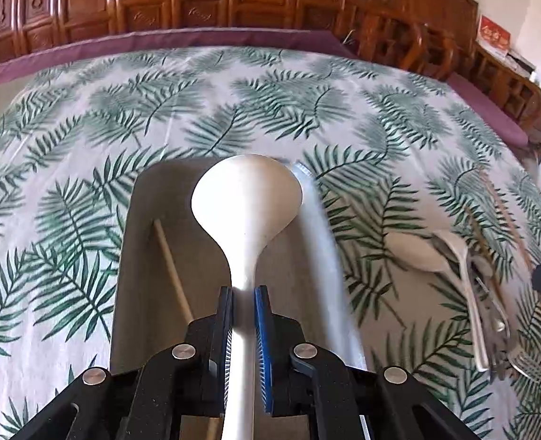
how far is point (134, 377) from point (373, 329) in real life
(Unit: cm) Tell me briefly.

Just about 17.2 cm.

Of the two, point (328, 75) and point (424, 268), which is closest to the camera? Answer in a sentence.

That would be point (424, 268).

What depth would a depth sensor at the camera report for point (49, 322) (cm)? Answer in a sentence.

Point (49, 322) sits about 15.2 cm away.

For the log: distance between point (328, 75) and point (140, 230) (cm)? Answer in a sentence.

The distance is about 42.4 cm.

